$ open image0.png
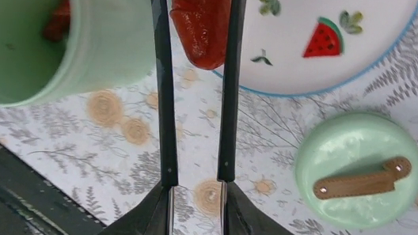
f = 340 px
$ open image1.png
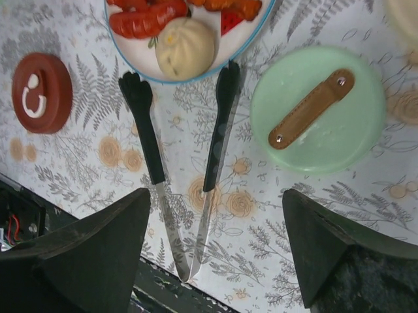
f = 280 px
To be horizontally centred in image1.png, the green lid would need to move left.
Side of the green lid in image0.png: right.
